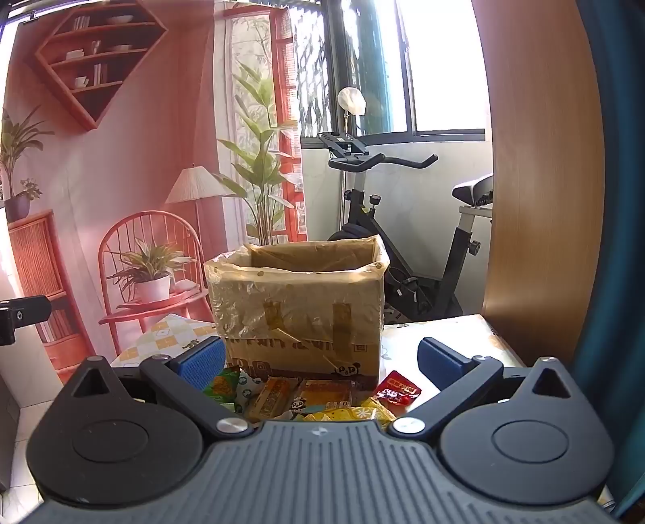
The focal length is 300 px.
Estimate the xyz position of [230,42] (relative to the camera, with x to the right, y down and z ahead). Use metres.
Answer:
(-0.354, -0.890, 0.920)

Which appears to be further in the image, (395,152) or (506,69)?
(395,152)

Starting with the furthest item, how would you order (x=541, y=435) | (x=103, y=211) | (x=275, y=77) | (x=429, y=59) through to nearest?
(x=429, y=59) → (x=275, y=77) → (x=103, y=211) → (x=541, y=435)

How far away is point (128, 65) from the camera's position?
712mm

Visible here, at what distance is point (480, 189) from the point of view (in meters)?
0.825

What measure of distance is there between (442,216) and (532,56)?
3.216ft

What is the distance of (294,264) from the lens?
2.107 ft

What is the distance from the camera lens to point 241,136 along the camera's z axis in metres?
1.065

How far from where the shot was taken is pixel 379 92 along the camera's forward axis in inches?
64.86

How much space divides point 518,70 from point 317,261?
0.623 m

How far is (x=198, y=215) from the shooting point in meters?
1.034

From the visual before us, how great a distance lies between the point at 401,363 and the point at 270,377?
0.252 meters

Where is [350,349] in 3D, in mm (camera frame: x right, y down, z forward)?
(49, 134, 464)

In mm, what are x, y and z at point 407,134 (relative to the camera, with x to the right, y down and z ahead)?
(487, -721, 1502)

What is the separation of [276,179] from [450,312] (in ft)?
3.003

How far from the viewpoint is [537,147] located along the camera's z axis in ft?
1.512

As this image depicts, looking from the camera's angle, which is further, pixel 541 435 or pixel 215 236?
pixel 215 236

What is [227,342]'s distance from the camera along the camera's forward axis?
516 millimetres

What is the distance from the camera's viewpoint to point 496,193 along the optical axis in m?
0.588

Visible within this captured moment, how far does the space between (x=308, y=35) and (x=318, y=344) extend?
6.612 ft

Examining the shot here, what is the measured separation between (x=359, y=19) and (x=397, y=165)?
115.5 centimetres

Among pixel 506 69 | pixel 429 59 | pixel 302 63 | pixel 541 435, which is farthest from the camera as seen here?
pixel 302 63

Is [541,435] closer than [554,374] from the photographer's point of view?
Yes
